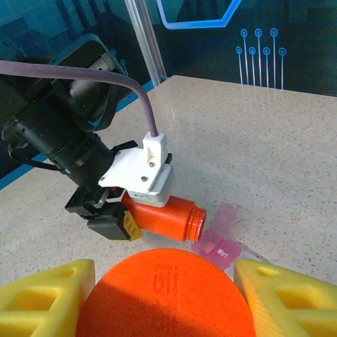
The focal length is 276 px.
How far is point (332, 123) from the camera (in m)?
0.490
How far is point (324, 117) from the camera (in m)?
0.510
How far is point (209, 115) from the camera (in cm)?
63.3
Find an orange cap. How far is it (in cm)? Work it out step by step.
Location: (161, 295)
Edges: (91, 292), (239, 292)
Size in the image = 239 - 91 = 148 px
Physical size ≈ 4.2 cm
Depth = focal length × physical size / size in the image = 276 × 4.2 / 148 = 7.8 cm
